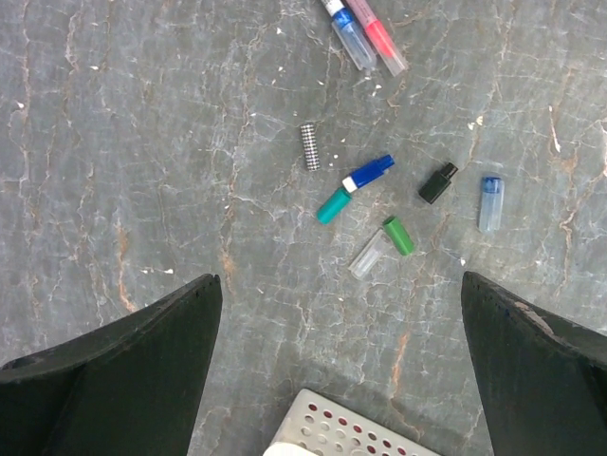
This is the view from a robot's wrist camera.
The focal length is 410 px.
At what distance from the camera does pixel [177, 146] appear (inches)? 14 in, roughly.
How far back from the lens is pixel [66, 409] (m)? 0.07 m from the camera.
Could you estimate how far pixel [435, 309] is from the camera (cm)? Somewhere near 34 cm.
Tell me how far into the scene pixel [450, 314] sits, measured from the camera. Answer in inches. The camera is 13 in from pixel [450, 314].
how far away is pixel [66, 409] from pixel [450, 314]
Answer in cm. 31 cm
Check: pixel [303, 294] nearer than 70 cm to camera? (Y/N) Y
